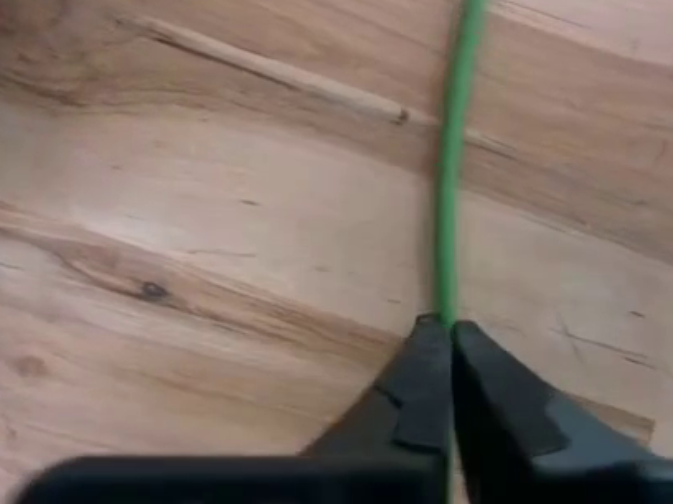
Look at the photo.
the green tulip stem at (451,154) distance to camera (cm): 9.8
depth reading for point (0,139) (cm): 11.1
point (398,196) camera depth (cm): 10.0
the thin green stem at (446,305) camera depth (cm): 10.0
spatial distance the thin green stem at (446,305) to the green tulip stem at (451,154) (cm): 2.9
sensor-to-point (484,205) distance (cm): 9.8
